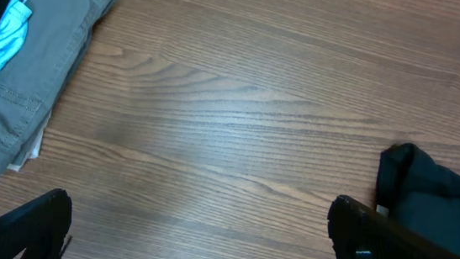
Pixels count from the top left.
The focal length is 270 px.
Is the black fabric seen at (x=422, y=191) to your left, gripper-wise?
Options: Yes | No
No
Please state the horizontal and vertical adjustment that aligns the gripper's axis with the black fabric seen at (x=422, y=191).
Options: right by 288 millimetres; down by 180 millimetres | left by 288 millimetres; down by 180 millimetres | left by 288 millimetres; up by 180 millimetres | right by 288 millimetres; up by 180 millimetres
right by 288 millimetres; down by 180 millimetres
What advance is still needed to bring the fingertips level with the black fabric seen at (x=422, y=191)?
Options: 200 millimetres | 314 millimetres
200 millimetres
